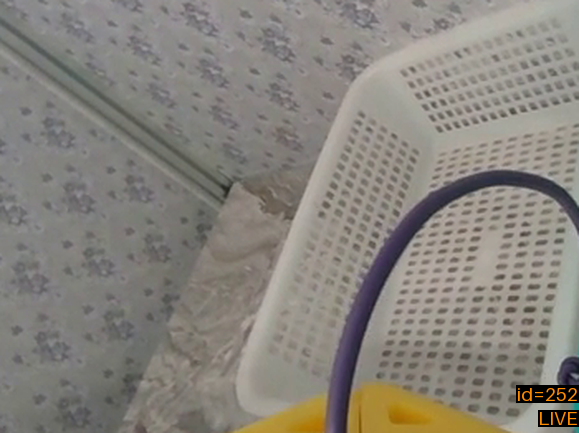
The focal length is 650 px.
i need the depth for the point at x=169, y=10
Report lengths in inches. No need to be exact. 27
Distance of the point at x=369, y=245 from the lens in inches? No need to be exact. 23
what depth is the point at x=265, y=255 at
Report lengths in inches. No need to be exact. 30
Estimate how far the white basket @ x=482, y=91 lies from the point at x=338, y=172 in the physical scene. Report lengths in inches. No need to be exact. 6
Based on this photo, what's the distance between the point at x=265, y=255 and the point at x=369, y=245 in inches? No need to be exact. 8
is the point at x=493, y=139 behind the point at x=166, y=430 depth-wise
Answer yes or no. no
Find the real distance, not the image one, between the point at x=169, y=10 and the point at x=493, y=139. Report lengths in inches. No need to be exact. 14
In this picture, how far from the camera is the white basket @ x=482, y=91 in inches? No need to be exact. 23
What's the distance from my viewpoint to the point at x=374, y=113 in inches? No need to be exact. 24
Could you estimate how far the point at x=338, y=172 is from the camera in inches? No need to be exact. 23
